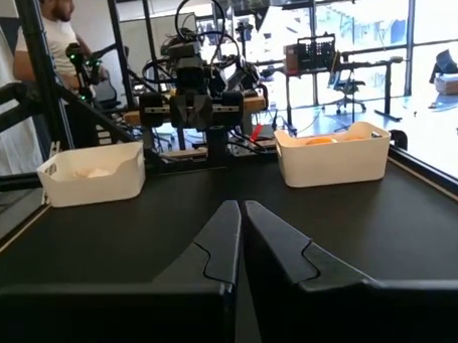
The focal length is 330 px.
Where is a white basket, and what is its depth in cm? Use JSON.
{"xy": [80, 160], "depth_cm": 73.3}
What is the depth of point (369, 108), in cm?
385.1
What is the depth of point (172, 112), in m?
0.57
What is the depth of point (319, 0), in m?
3.76
